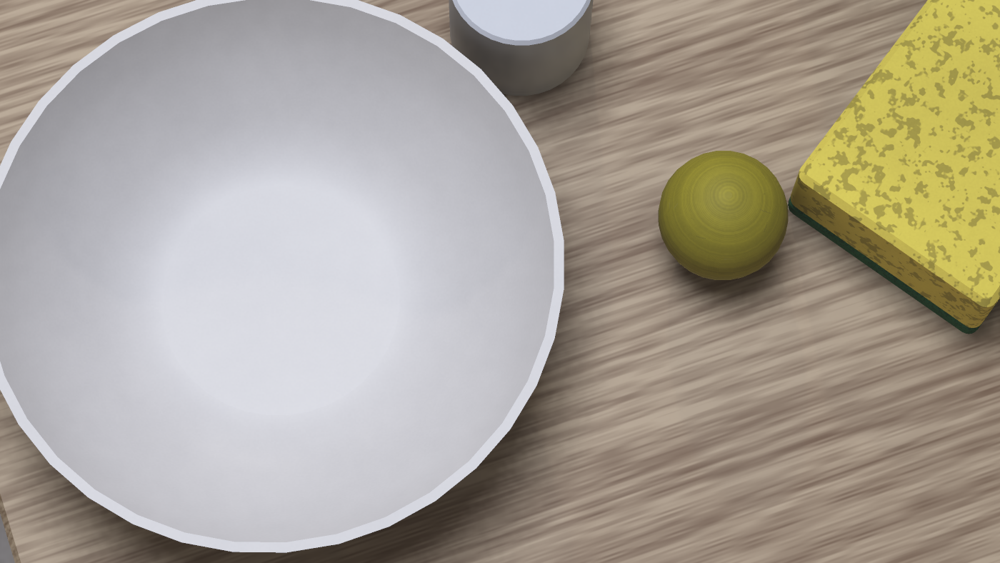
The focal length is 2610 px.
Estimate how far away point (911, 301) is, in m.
0.823
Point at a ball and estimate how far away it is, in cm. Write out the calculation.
Pixel: (723, 215)
Edge pixels: (694, 158), (752, 273)
Span in the image = sqrt((752 - 694)^2 + (273 - 158)^2) = 129 px
Physical span: about 3.9 cm
Distance = focal length * physical span / span in the image = 2610 * 3.9 / 129 = 78.9 cm
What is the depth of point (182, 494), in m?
0.781
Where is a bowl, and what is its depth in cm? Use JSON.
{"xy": [273, 272], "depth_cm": 82.1}
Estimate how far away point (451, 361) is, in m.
0.805
